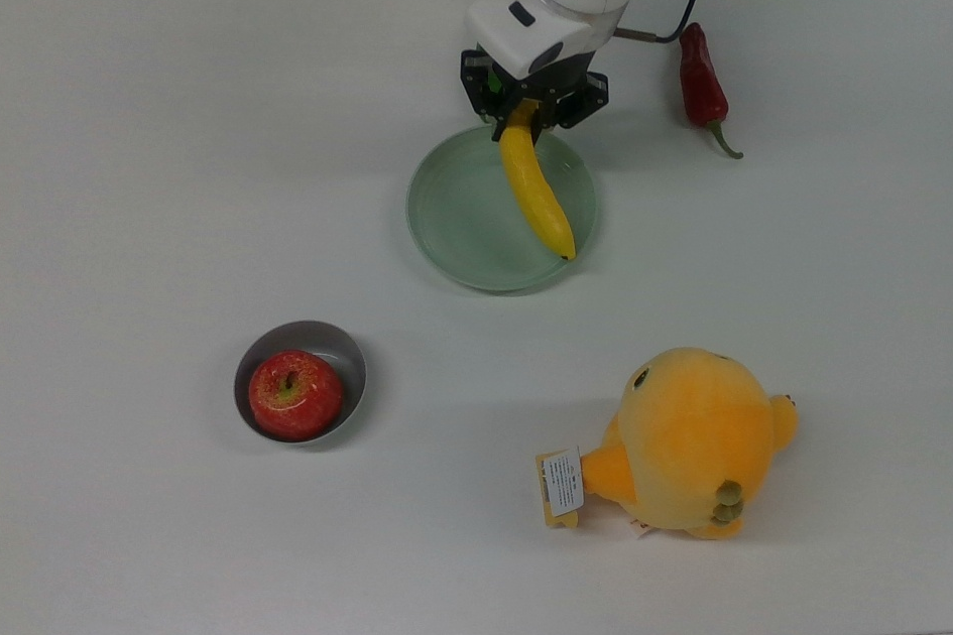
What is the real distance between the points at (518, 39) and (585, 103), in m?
0.165
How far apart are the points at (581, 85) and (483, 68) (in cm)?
8.7
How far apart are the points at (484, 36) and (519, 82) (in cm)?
11.3
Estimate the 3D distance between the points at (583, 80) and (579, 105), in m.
0.037
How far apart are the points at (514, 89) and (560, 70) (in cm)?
6.4
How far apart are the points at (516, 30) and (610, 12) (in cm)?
7.3
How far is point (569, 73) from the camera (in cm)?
73.9
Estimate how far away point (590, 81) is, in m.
0.797
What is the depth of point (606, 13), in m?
0.668
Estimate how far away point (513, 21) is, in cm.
66.0
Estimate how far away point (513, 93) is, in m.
0.790
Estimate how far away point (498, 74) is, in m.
0.775
